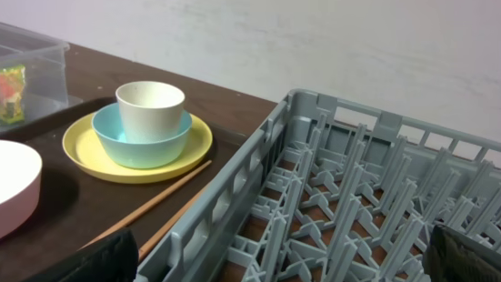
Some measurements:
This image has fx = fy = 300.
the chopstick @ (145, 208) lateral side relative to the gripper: Left
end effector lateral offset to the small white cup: 0.162 metres left
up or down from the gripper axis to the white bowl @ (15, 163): Down
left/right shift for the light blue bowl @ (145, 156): 0.157 metres left
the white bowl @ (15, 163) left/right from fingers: 0.264 metres left
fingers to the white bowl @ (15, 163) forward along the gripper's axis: 0.187 metres
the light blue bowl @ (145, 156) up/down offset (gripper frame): 0.085 metres down
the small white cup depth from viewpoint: 0.373 metres
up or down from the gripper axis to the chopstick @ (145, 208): Down
